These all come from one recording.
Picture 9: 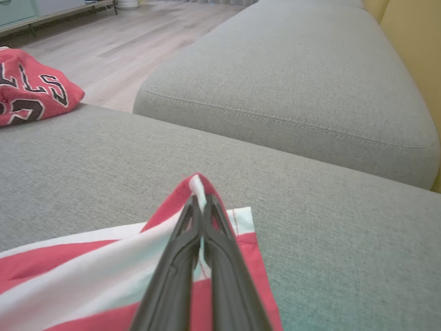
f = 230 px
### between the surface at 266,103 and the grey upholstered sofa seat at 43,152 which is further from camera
the surface at 266,103

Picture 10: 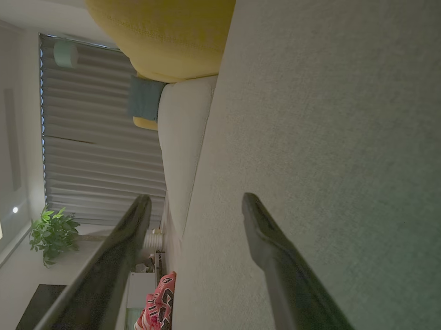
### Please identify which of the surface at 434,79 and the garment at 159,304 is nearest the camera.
the surface at 434,79

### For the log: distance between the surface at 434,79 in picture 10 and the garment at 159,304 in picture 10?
631 mm

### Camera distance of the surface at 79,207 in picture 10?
3768 mm

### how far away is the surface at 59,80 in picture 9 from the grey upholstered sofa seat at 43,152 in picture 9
145 mm

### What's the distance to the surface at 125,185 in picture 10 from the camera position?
3865 mm

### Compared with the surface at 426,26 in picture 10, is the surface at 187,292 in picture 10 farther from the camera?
yes

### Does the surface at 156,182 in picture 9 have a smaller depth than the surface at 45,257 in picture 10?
yes

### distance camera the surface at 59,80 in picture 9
307 mm

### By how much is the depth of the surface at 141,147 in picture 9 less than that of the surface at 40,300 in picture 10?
2001 mm

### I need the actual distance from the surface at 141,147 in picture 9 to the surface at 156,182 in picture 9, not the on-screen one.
62 mm

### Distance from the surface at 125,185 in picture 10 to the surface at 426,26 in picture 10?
4178 mm

